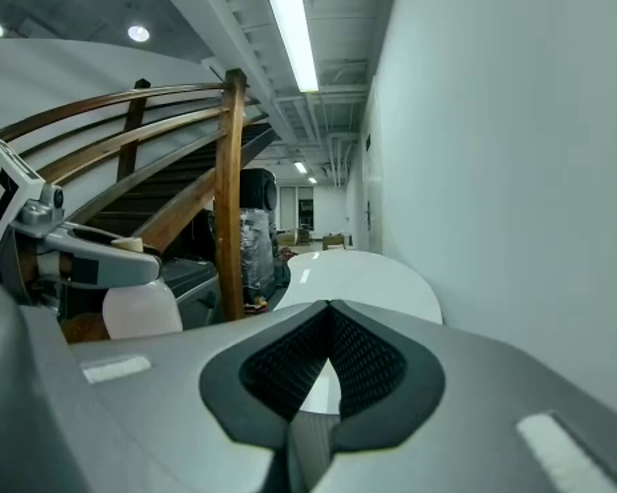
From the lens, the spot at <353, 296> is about 652 millimetres away.
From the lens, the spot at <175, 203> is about 1089 millimetres away.
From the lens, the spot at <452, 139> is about 424 millimetres away.
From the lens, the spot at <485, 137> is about 296 millimetres away.
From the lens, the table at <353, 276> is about 841 millimetres away.
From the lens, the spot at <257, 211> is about 2047 millimetres away.
